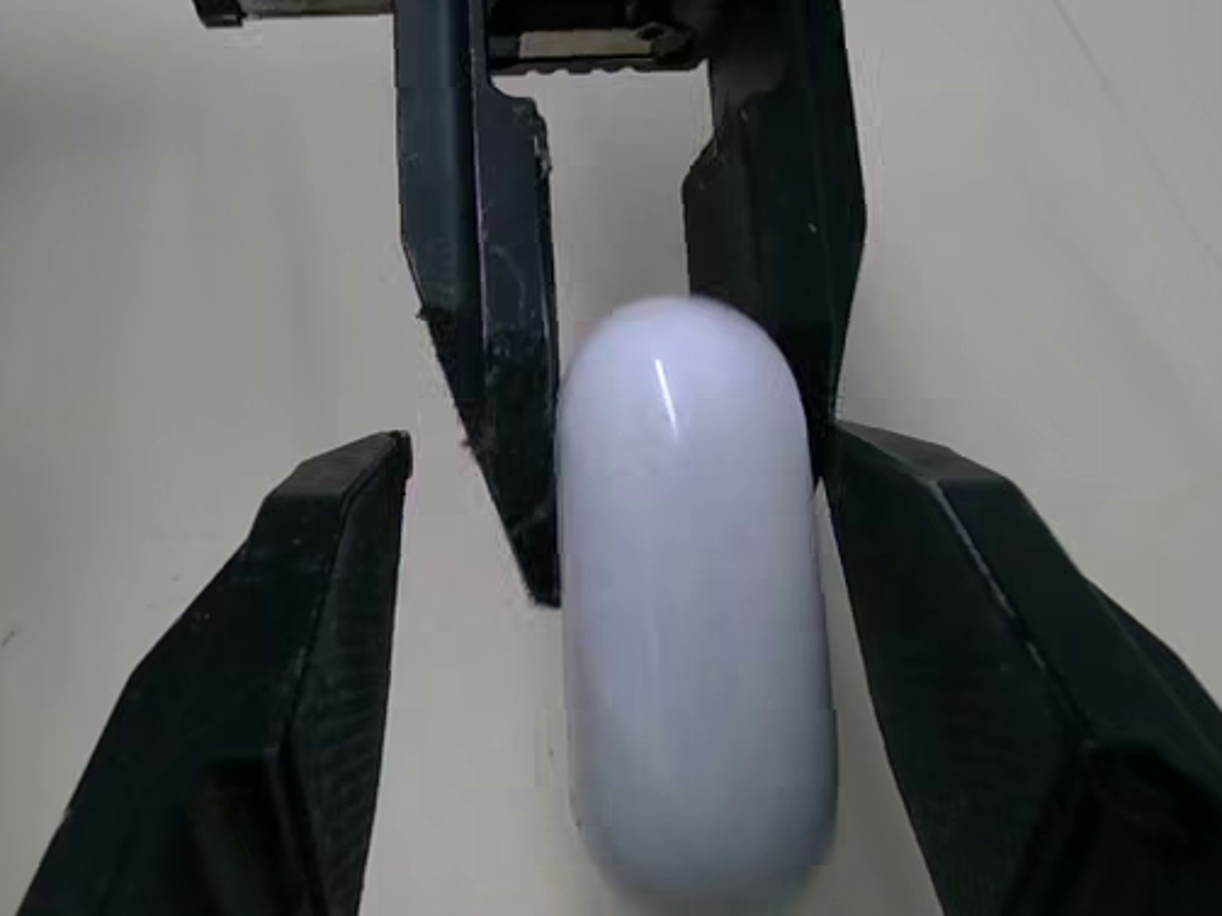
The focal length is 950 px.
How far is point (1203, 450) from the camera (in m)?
0.230
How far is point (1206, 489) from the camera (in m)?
0.225
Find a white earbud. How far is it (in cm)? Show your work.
Location: (693, 615)
Edge pixels: (563, 622), (823, 604)
Size in the image = √((823 - 563)² + (622 - 604)²) = 261 px
True size ≈ 2.3 cm
Depth = focal length × true size / size in the image = 950 × 2.3 / 261 = 8.4 cm
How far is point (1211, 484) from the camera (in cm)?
22.6
